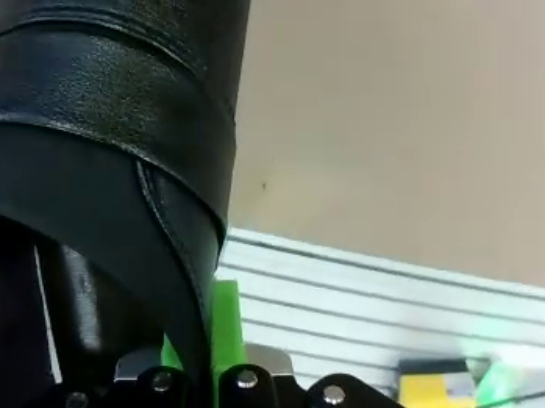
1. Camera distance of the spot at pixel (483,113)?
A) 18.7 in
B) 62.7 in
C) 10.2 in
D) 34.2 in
C)
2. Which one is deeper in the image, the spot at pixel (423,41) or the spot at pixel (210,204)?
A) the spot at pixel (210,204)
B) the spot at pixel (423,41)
B)
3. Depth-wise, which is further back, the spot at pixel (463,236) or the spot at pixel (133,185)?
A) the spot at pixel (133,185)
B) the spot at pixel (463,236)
B)
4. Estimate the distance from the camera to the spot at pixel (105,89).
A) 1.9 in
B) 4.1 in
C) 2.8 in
B)
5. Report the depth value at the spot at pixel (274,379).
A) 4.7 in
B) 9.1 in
A)
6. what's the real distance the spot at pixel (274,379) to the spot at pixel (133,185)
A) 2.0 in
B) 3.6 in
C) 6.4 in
A)
